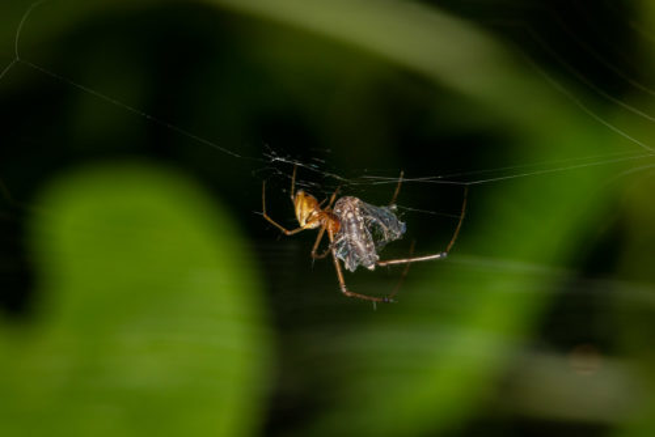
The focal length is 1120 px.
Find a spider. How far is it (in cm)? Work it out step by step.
Location: (354, 230)
Edge pixels: (262, 204), (443, 257)
Apparent size = sqrt((443 - 262)**2 + (257 - 204)**2) = 189 px
Real size ~ 1.5 cm
Distance from the camera = focal length * real size / apparent size = 1120 * 1.5 / 189 = 8.9 cm
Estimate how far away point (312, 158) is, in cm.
8.2
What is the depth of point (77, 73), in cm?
8.4
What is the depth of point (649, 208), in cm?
8.1
